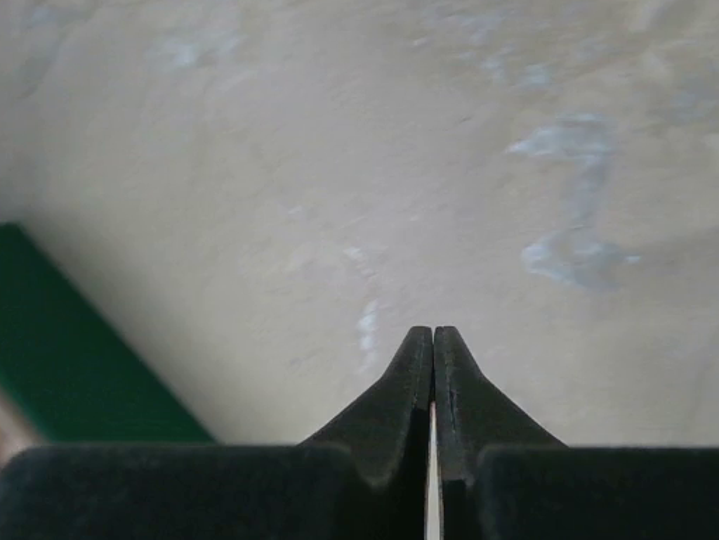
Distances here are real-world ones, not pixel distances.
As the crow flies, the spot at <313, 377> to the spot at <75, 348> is 10.4 cm.
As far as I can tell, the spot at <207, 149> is 25.4 cm from the camera.
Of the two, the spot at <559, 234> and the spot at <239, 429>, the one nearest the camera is the spot at <559, 234>.
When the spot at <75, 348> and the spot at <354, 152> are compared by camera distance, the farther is the spot at <75, 348>.
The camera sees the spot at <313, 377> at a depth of 24.9 cm.
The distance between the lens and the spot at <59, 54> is 27.9 cm.
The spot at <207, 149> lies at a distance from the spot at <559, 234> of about 14.3 cm.
